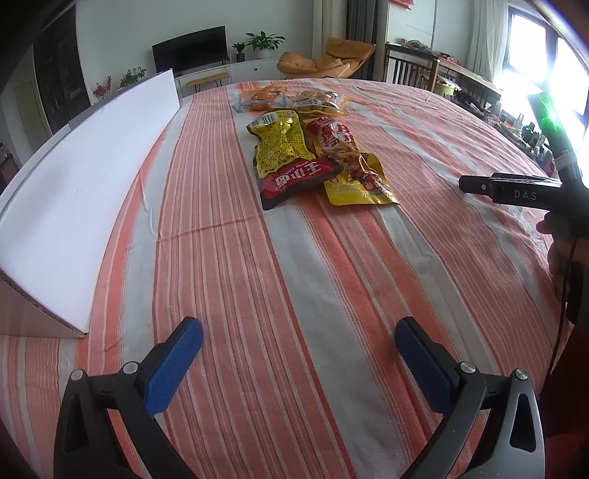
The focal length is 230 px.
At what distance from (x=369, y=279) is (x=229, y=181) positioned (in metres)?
0.138

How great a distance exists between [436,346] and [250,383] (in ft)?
0.275

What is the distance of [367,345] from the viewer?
0.104 metres

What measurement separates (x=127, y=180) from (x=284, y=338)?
22.6cm

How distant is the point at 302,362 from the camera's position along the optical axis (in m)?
0.100

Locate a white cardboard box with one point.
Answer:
[92,184]

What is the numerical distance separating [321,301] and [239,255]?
5.7cm

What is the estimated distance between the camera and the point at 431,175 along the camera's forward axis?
0.631ft

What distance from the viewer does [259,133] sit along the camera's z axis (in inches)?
8.77

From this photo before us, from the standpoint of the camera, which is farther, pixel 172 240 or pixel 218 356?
pixel 172 240

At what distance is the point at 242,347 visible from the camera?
0.104 m

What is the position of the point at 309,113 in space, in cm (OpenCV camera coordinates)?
(1.5, -17.9, 24.8)

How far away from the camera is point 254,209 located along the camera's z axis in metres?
0.161

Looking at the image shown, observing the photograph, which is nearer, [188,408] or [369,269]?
[188,408]

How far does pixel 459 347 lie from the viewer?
0.321ft

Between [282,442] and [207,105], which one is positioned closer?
[282,442]

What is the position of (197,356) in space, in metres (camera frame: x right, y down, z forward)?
(-0.051, 0.052, 0.100)

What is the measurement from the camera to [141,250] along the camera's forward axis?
0.140m
